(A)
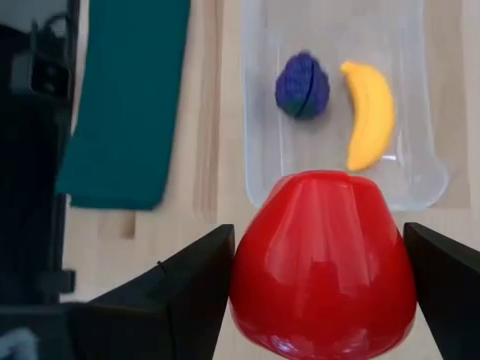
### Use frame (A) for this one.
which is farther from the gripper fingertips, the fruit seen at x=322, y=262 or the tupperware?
the tupperware

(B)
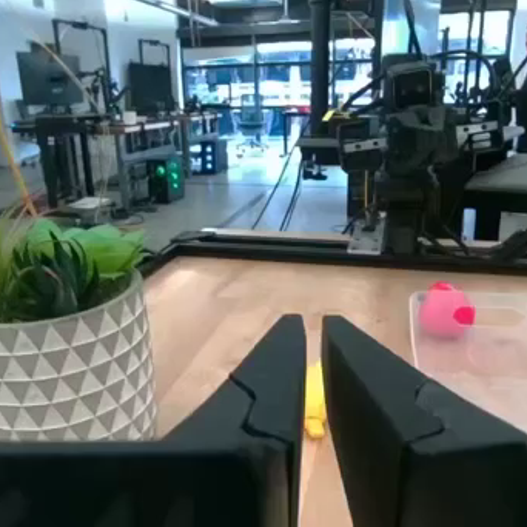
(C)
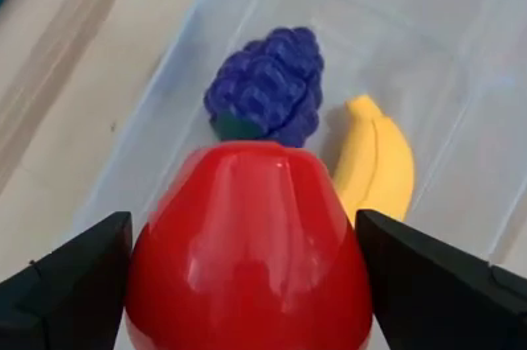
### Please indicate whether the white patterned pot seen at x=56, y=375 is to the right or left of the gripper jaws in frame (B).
left

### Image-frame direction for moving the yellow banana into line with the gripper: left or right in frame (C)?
left

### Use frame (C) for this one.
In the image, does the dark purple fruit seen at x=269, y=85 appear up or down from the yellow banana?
up

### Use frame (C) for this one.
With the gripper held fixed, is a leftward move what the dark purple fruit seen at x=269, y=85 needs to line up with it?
yes

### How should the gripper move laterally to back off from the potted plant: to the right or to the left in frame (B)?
right

